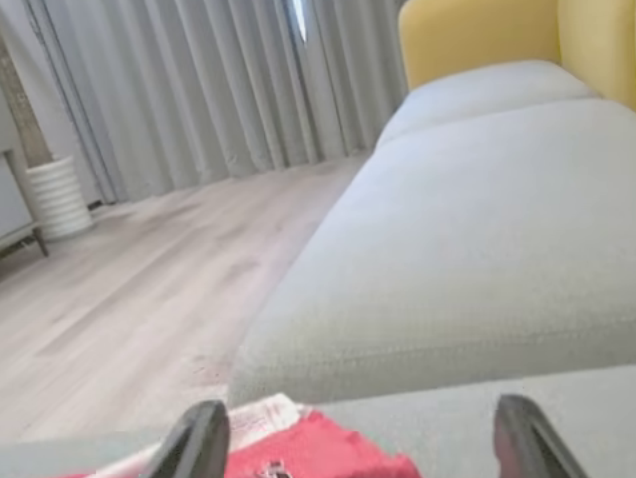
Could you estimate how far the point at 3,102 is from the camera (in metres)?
3.491

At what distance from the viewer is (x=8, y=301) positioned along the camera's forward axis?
2.488 metres

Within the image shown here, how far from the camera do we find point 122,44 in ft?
12.597

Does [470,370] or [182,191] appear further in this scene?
[182,191]

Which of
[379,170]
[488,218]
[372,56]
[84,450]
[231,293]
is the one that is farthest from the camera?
[372,56]

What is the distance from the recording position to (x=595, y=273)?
559mm

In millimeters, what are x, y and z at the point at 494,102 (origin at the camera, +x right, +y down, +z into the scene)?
(433, -329, 1685)

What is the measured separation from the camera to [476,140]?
3.971 ft

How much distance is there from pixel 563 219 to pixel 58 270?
8.138 ft

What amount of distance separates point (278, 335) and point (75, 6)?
3675mm

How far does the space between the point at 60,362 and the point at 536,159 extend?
1.326 m

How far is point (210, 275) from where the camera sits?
7.089 feet

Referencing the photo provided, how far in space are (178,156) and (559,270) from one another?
139.85 inches

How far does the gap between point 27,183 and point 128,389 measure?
192.6 centimetres

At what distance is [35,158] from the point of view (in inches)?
131.54

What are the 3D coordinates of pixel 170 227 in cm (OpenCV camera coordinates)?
(-65.8, -4.1, 304.1)

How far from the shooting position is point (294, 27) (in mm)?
3627

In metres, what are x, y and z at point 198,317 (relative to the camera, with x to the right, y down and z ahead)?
(-0.326, 0.213, 1.799)

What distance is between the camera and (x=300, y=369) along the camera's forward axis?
583mm

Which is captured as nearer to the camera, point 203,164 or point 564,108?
point 564,108

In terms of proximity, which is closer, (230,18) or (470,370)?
(470,370)

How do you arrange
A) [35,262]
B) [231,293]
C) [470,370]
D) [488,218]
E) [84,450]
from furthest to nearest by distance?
[35,262]
[231,293]
[488,218]
[470,370]
[84,450]

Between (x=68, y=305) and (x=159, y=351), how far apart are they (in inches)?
29.49
